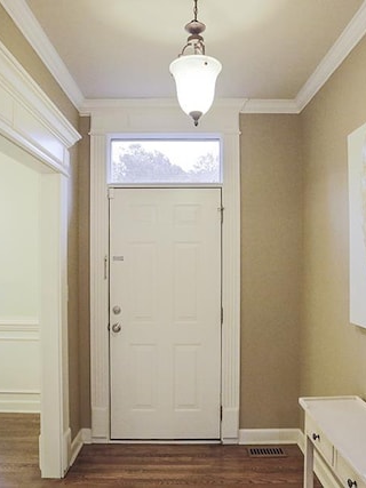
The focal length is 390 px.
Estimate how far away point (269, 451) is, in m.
3.012
